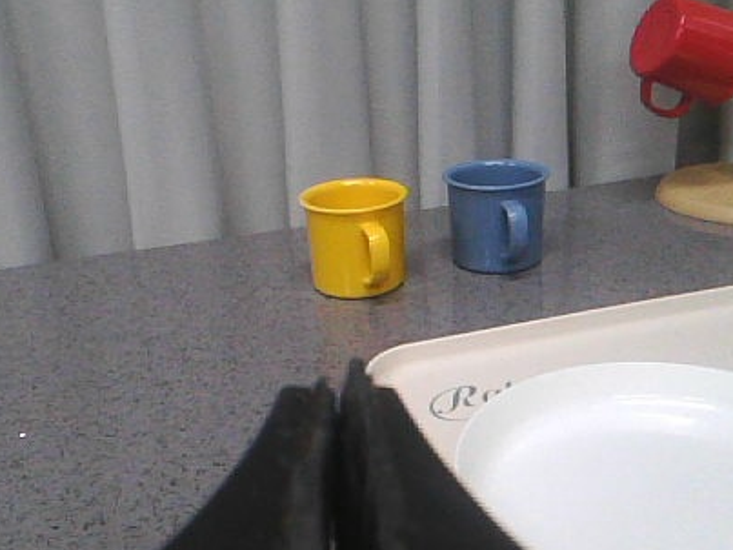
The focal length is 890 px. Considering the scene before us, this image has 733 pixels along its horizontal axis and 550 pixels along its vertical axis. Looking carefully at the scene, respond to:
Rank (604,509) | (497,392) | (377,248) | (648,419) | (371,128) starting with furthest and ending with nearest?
1. (371,128)
2. (377,248)
3. (497,392)
4. (648,419)
5. (604,509)

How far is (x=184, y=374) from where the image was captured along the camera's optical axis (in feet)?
1.783

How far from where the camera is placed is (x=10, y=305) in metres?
0.670

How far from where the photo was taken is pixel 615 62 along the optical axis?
83.3 cm

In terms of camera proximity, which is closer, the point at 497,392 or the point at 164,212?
the point at 497,392

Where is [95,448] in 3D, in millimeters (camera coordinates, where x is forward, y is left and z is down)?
(469, 142, 91)

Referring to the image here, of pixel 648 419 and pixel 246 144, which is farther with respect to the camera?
pixel 246 144

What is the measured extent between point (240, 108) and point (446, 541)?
71.1cm

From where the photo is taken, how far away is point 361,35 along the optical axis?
2.528 ft

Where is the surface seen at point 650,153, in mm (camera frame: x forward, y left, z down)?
(873, -275, -118)

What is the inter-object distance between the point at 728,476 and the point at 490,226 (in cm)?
27.8

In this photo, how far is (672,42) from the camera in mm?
696

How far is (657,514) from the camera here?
390 millimetres

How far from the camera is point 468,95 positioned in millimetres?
801

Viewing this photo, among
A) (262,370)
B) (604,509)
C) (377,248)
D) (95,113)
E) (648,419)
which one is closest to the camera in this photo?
(604,509)

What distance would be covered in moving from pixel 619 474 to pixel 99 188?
50.8cm

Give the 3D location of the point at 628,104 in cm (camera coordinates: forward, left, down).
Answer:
(85.1, -24.8, -16.1)

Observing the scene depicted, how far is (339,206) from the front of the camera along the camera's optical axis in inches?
26.05

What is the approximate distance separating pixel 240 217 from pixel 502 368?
35.0 cm

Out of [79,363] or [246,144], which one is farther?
[246,144]

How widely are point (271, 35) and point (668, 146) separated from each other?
1.315 feet

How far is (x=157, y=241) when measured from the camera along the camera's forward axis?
769 mm

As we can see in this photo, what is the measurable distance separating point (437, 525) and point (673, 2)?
27.95 inches
